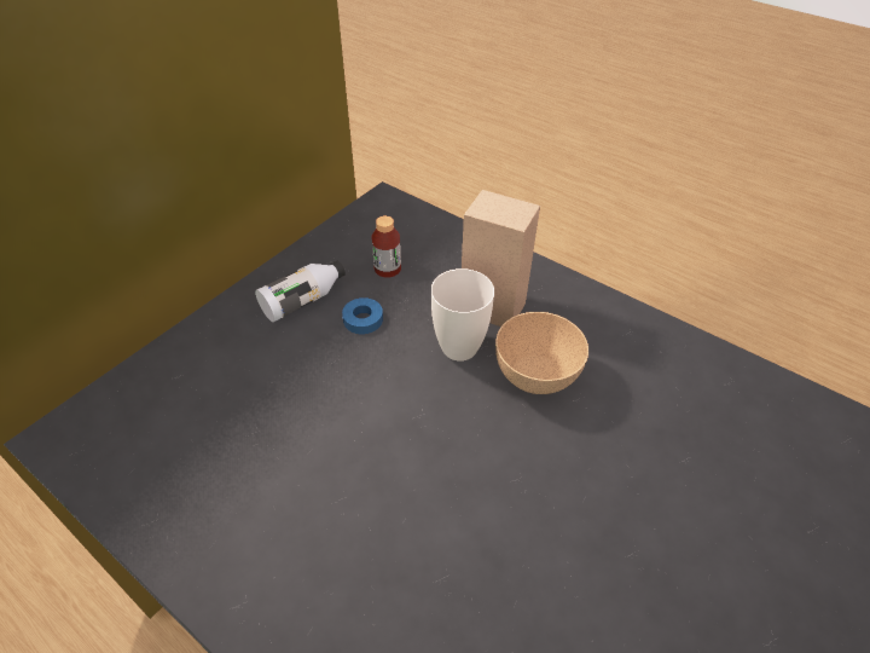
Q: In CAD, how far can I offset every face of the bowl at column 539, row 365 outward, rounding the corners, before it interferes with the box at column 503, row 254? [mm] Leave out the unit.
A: 33
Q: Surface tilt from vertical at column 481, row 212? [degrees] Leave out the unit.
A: 89
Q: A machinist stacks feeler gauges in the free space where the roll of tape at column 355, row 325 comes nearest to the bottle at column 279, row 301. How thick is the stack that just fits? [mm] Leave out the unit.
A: 45
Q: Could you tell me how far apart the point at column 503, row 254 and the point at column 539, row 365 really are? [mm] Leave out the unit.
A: 190
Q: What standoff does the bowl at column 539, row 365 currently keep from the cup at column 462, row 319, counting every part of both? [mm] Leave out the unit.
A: 19
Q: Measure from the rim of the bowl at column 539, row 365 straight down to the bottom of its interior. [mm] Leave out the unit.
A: 68
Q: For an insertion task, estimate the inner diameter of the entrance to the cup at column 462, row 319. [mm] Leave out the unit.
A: 93
